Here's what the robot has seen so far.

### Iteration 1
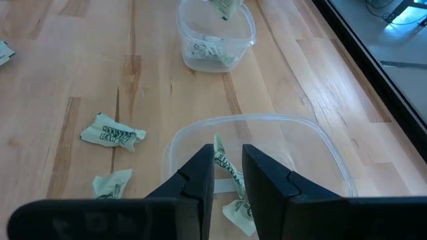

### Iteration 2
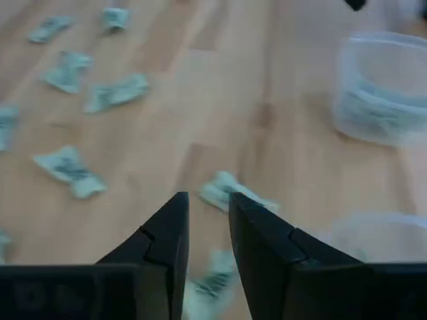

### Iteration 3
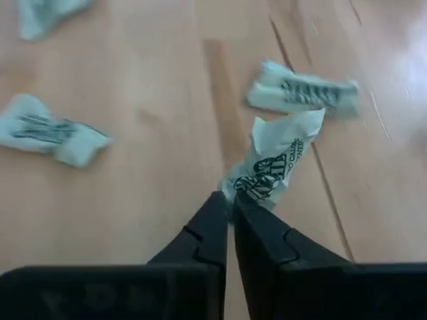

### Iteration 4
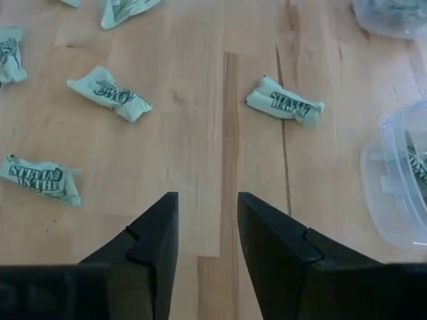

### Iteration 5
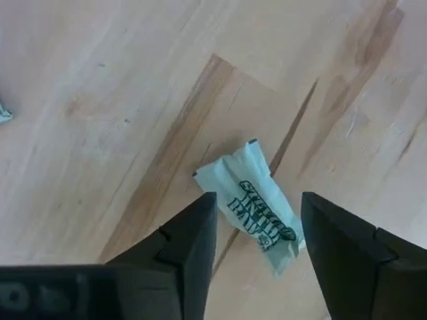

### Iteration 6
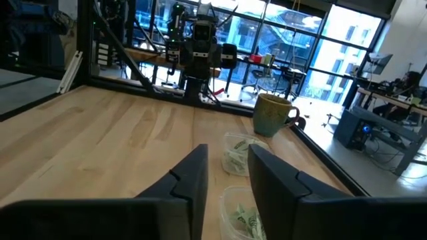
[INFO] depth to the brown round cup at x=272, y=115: 0.611 m.
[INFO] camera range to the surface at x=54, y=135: 0.413 m.
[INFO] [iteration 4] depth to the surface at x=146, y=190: 0.179 m.
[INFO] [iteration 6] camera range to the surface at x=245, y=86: 4.507 m.
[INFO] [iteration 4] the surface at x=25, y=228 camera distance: 0.157 m.
